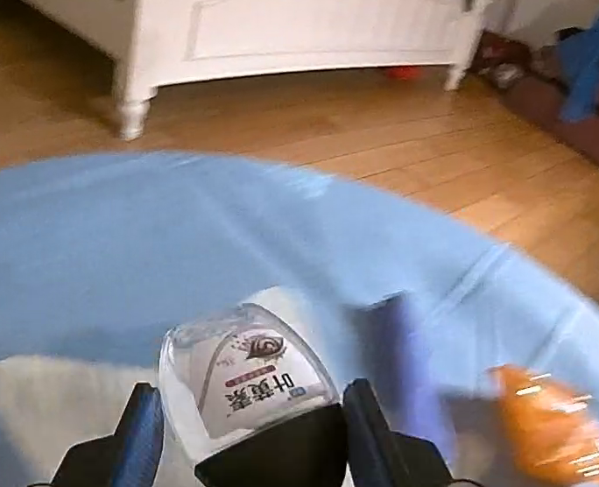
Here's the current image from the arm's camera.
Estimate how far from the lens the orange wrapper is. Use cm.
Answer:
21.9cm
